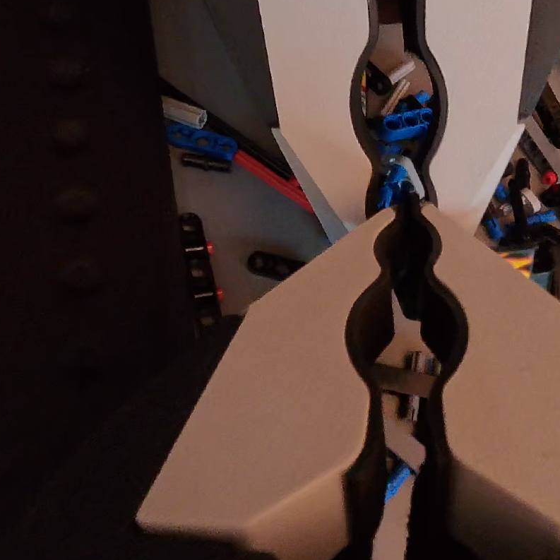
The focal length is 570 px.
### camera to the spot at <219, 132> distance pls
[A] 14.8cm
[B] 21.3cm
[B] 21.3cm

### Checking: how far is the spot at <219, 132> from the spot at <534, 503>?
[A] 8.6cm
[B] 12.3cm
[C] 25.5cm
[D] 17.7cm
[D] 17.7cm

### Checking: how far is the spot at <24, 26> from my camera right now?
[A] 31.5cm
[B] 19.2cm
[B] 19.2cm

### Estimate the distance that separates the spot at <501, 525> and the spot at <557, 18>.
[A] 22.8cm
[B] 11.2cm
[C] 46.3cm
[B] 11.2cm

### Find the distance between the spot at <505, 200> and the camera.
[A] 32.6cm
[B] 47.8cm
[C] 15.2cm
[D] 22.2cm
[D] 22.2cm

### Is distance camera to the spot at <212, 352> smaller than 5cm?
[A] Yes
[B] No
[B] No

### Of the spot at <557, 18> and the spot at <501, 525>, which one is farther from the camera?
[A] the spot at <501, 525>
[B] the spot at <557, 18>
[B] the spot at <557, 18>

